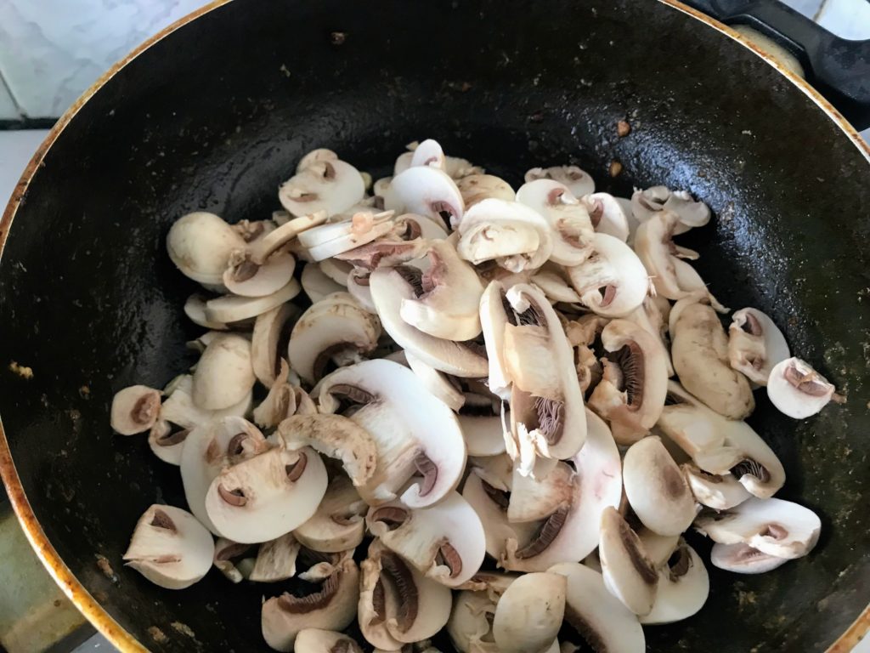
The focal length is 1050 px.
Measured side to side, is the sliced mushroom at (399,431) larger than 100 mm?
no
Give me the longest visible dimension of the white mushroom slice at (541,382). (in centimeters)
4.9 cm
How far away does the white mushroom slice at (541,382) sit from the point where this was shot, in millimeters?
292 mm
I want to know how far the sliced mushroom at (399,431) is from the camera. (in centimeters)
31.0 cm
